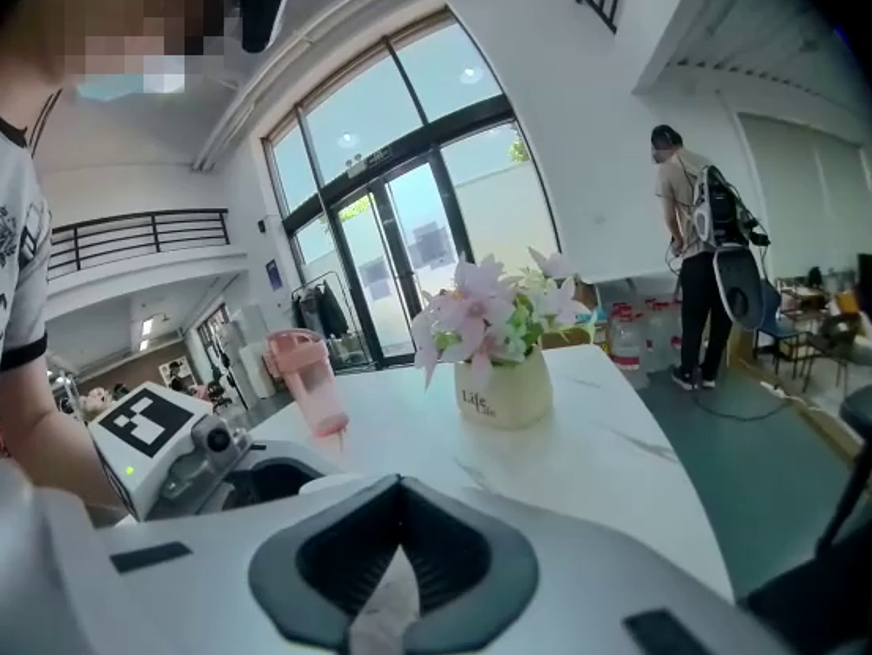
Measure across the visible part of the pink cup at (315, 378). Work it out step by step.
Physical size ≈ 6.9 cm
Opposite edges: (288, 388), (332, 373)
Size in the image = √((332 - 288)² + (388 - 373)²) = 46 px
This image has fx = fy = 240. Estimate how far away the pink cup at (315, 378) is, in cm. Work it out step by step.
Distance from the camera = focal length × physical size / size in the image = 240 × 6.9 / 46 = 36.0 cm
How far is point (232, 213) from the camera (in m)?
3.192
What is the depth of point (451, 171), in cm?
208.6
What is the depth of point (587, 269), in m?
1.705
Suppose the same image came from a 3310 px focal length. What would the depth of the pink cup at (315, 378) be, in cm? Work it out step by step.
Distance from the camera = focal length × physical size / size in the image = 3310 × 6.9 / 46 = 496.5 cm
